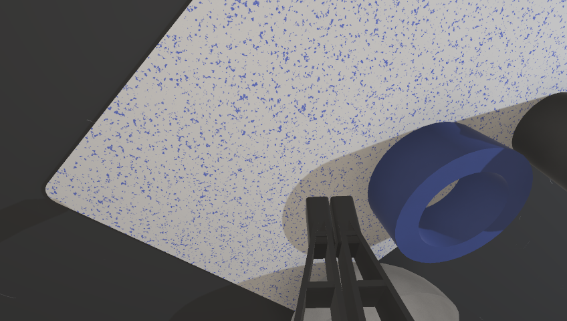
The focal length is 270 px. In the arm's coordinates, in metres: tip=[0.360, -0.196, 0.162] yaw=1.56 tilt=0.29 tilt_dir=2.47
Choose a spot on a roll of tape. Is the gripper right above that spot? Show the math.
Roll of tape: pixel (463, 206)
Going straight down, the gripper lands at: (289, 128)
Gap right in the image ≈ 0.160 m
Gap up in the image ≈ -0.090 m
Image right, in the arm's axes = (cos(yaw), sin(yaw)) = (cos(1.56), sin(1.56)) = (0.011, 1.000)
Image up, in the arm's axes = (-sin(yaw), cos(yaw)) = (-1.000, 0.011)
Move = gap right × image right + gap up × image up = 0.160 × (0.011, 1.000) + (-0.090) × (-1.000, 0.011) = (0.092, 0.159) m
Target = tip + move = (0.360, -0.196) + (0.092, 0.159) = (0.452, -0.037) m
Distance to move = √(0.092² + 0.159²) = 0.184 m
Lined up (within 0.02 m)? 0.184 ≥ 0.02, so no
